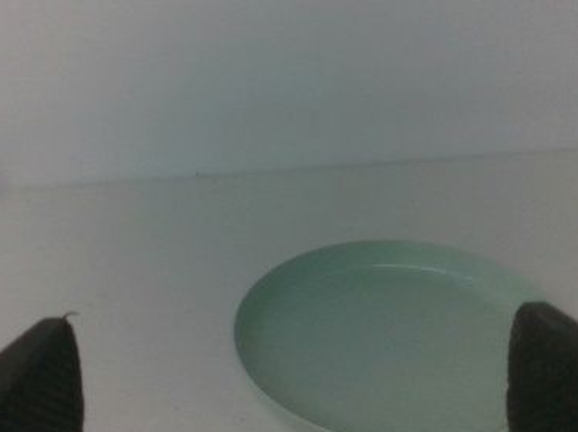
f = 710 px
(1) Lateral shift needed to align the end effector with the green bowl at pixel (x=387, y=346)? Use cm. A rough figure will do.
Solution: From here, 6 centimetres right.
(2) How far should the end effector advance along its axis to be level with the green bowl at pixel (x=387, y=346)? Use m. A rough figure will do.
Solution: 0.25 metres.
